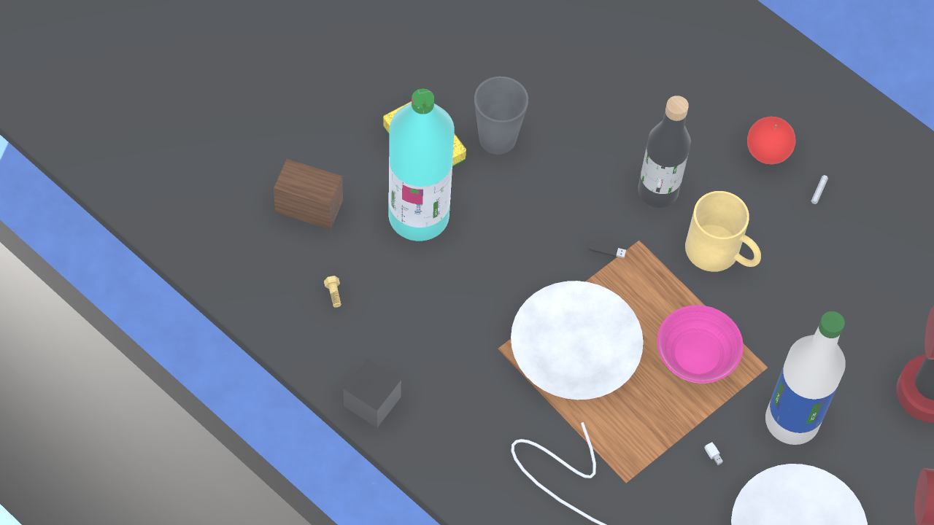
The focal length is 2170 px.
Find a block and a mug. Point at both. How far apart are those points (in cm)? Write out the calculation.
Block: pixel (308, 194), depth: about 306.5 cm
Mug: pixel (719, 232), depth: about 313.8 cm
Difference across the image: about 59.2 cm
Depth difference = 313.8 - 306.5 = 7.3 cm
Distance = sqrt(difference across the image^2 + depth difference^2) = sqrt(59.2^2 + 7.3^2) = 59.6 cm
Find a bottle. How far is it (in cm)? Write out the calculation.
Position in the image: (420, 168)
Edge pixels: (389, 163), (452, 166)
Size in pixels = sqrt((452 - 389)^2 + (166 - 163)^2) = 63 px
Actual size: about 8.6 cm
Distance = focal length * actual size / size in pixels = 2170 * 8.6 / 63 = 296.2 cm
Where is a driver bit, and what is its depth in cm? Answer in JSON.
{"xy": [819, 189], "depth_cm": 317.3}
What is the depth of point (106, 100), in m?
3.211
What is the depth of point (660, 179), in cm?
308.8
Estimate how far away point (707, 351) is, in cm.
304.4
